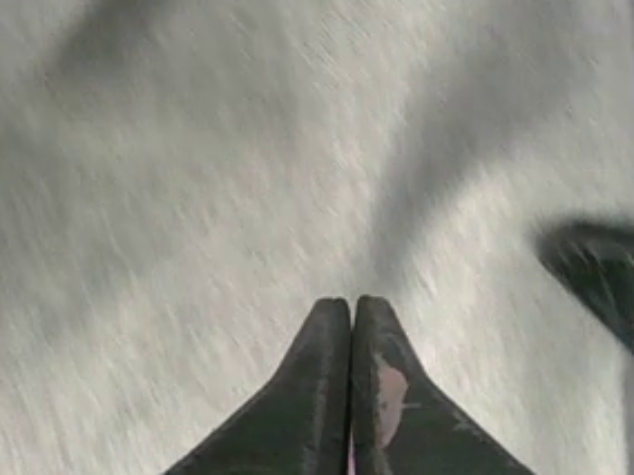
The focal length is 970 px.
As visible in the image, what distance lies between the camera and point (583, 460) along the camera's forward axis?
26.2 cm

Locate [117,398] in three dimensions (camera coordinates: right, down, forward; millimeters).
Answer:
(-36, 29, 179)

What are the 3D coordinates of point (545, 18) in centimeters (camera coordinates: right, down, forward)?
(5.1, -4.8, 20.9)

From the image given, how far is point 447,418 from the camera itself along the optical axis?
9.7 centimetres

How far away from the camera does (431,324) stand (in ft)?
0.723

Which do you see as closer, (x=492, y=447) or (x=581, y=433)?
(x=492, y=447)

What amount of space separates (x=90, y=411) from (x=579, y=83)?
5.03 inches

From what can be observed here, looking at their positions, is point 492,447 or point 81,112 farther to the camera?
point 81,112

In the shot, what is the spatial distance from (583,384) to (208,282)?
0.116m

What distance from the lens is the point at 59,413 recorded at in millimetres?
173

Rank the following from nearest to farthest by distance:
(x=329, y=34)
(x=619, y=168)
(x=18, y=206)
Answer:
(x=18, y=206) < (x=329, y=34) < (x=619, y=168)

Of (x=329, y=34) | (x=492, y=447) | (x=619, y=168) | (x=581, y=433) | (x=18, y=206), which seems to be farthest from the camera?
(x=581, y=433)

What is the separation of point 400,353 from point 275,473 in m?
0.038

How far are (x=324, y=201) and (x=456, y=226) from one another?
0.114ft

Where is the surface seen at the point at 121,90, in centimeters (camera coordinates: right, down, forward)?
(-3.3, -2.5, 16.3)

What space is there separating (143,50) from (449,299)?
0.094 m

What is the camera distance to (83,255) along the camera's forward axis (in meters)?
0.168

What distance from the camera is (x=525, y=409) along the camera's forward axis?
243 millimetres

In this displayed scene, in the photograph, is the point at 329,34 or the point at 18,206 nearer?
the point at 18,206

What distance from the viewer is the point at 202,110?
17.3 cm

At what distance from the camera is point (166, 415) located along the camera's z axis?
18.7 centimetres

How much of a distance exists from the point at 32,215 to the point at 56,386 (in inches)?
1.25

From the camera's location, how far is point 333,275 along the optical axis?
20.4 centimetres
